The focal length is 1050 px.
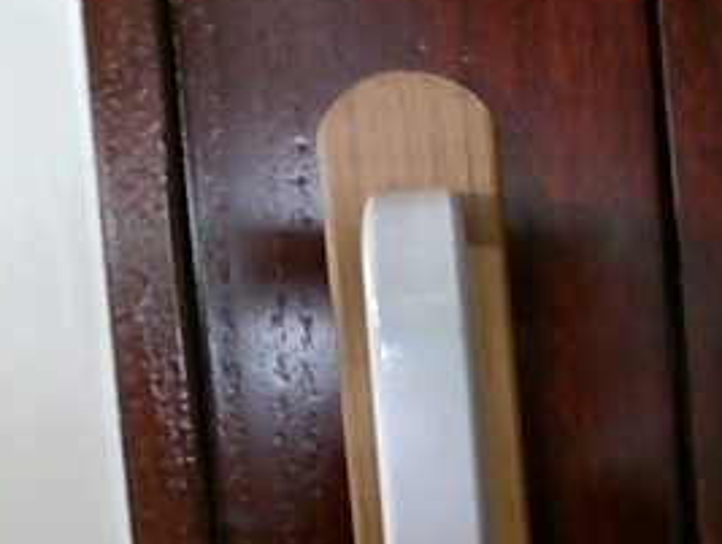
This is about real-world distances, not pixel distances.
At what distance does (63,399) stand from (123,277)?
2.3 cm

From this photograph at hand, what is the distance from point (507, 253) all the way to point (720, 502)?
0.055 meters

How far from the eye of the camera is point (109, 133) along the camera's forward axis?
0.180m

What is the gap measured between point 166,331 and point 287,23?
55 millimetres

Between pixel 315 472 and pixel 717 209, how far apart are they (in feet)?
0.264

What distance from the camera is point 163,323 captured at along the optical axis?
18.0cm

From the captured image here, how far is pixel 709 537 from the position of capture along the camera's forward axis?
168mm

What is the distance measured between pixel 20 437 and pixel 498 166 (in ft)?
0.305

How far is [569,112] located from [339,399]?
6.1cm

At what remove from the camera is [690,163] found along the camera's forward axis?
0.551 ft

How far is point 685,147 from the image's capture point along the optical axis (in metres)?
0.168

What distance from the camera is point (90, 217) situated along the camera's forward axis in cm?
18.3

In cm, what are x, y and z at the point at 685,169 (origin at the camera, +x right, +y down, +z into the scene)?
(5.3, -1.7, 16.8)

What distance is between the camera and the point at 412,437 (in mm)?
144

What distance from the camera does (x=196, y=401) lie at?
0.181m

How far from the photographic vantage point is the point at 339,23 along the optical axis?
176mm

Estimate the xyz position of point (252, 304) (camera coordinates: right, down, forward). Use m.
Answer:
(-0.018, 0.006, 0.179)

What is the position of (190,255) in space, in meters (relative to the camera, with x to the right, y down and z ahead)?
(-0.028, -0.003, 0.182)
